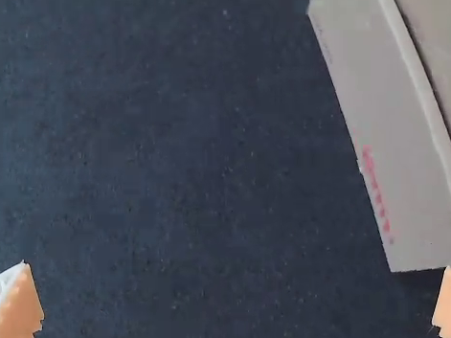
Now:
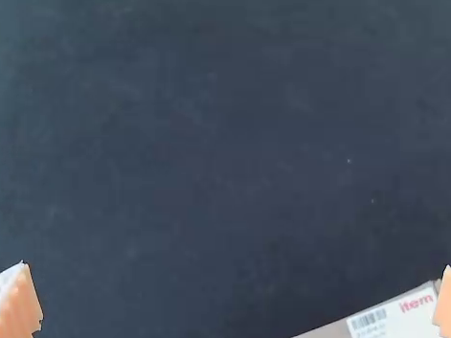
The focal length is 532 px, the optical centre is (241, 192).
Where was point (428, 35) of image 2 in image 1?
out of view
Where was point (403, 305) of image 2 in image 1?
out of view
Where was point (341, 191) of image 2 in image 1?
out of view
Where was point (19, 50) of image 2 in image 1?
out of view
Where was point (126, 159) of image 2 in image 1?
out of view
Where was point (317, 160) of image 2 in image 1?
out of view
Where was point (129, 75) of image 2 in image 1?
out of view
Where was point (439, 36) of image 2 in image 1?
out of view
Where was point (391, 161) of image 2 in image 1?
out of view
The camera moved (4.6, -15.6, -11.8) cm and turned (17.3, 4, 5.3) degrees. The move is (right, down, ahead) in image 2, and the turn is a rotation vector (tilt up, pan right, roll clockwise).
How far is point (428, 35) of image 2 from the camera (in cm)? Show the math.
Match in image 1: out of view, so can't triangulate
Depth ≈ 57.9 cm
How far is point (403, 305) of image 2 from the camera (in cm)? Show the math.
Match in image 1: out of view, so can't triangulate
Depth ≈ 33.5 cm
